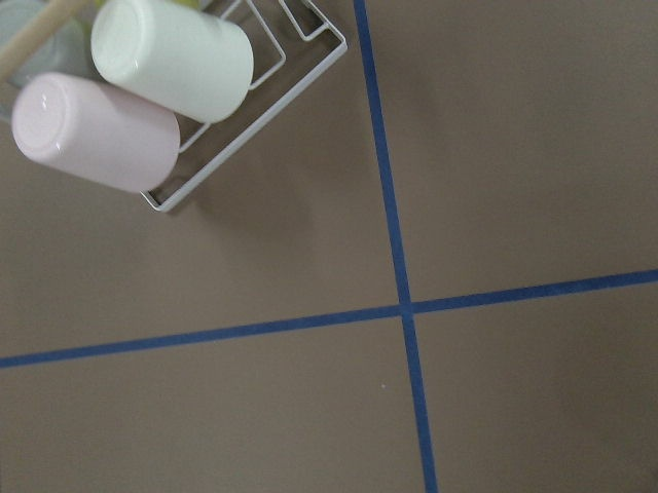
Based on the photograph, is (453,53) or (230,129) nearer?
(453,53)

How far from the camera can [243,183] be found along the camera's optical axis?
432mm

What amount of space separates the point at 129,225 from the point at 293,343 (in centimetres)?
19.1

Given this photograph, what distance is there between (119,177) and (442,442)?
0.32 m

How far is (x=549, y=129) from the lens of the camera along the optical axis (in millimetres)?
392

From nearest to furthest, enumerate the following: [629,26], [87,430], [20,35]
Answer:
[20,35]
[629,26]
[87,430]

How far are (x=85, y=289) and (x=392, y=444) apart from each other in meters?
0.31

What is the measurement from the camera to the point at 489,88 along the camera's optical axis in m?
0.40

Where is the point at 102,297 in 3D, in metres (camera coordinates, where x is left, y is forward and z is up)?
(0.213, 0.449, -0.045)

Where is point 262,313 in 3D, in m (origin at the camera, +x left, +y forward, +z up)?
(0.059, 0.424, -0.057)

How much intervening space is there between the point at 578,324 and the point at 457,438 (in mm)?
135

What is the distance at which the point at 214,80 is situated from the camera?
1.058 feet

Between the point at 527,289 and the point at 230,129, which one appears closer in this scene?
the point at 527,289

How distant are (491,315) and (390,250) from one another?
99mm

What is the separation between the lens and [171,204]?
43.7cm

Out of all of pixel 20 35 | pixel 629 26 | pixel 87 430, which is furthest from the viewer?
pixel 87 430

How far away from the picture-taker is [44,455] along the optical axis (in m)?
0.45

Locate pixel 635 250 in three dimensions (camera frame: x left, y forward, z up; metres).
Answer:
(-0.243, 0.378, -0.001)

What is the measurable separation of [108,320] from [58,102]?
22.8 centimetres

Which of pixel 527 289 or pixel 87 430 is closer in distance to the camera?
pixel 527 289

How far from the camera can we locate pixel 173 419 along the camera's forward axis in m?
0.43

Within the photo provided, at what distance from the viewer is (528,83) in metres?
0.40

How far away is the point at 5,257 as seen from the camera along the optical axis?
467mm
